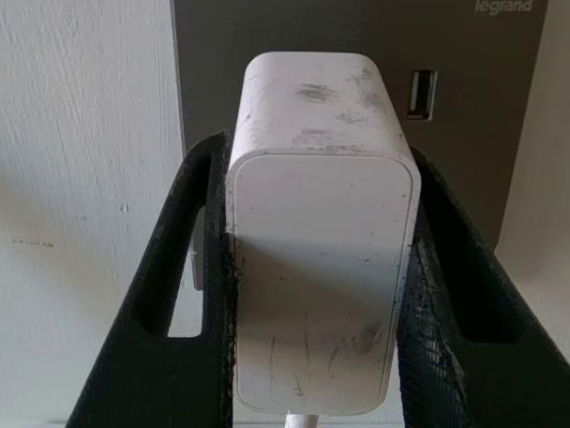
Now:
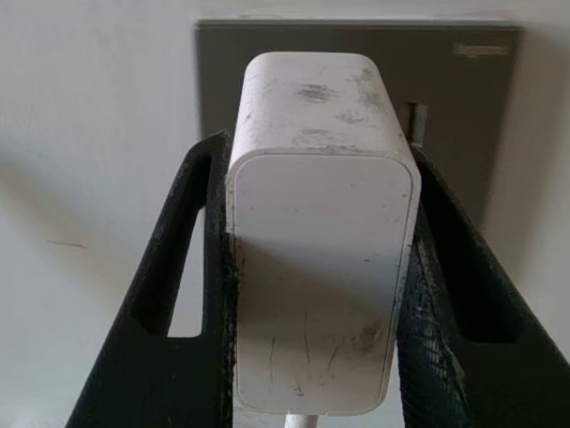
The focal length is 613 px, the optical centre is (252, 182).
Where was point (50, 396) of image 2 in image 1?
[22, 413]
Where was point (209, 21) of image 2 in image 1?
out of view
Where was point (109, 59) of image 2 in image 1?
[74, 27]
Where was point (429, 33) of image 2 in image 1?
out of view
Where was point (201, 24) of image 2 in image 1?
out of view
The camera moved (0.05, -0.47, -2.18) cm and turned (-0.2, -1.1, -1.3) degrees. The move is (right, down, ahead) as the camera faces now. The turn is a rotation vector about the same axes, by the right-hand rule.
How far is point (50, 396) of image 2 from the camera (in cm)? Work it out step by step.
Same point in image 1: (22, 413)
Lens distortion: small
With the camera's turn undone = (22, 413) rotated by (0.2, 1.1, 1.3) degrees = (31, 404)
Shift in x = 31 − 50 = -19 px
Pixels from centre = 31 − 252 = -221 px
Depth = (focal length × move right − pixels from centre × move ahead) ÷ shift = (613 × 0.05 − (-221) × (-2.18)) ÷ (-19) = (30.65 − 481.78) ÷ (-19) = -451.13 ÷ (-19) = 23.7 cm
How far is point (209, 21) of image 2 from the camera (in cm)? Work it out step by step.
Same point in image 1: out of view, so can't triangulate
Depth ≈ 16.2 cm
